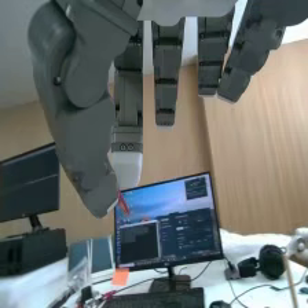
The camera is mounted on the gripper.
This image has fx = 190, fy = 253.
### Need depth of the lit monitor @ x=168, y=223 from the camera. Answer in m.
Approximately 0.971 metres.

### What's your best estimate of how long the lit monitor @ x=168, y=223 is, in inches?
About 20.9 inches.

